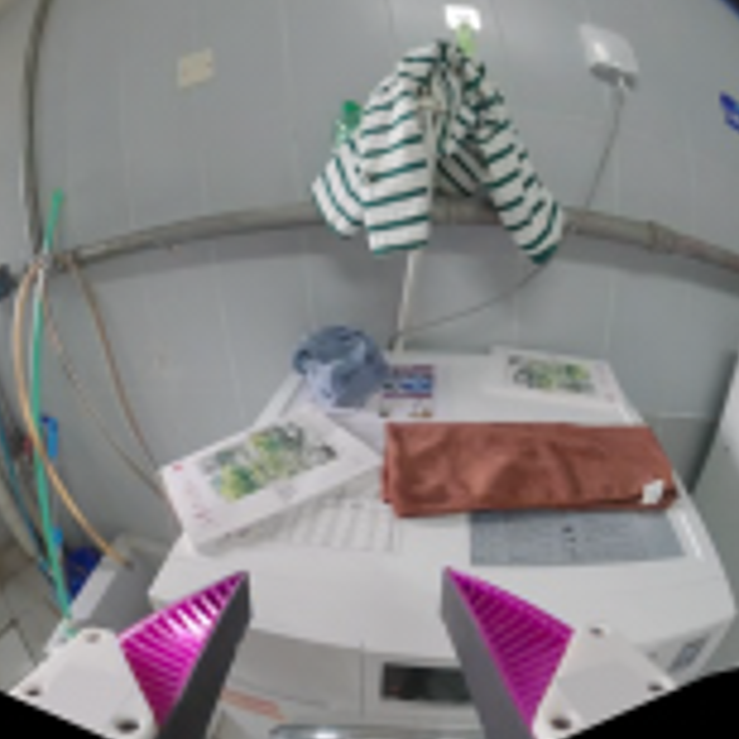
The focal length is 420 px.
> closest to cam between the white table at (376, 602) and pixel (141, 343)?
the white table at (376, 602)
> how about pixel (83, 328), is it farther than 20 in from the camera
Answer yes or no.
yes
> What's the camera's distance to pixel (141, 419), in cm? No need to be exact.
about 103 cm
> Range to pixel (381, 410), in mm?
about 611 mm
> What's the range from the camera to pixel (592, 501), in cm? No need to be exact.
about 39 cm
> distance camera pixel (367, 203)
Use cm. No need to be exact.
about 54 cm
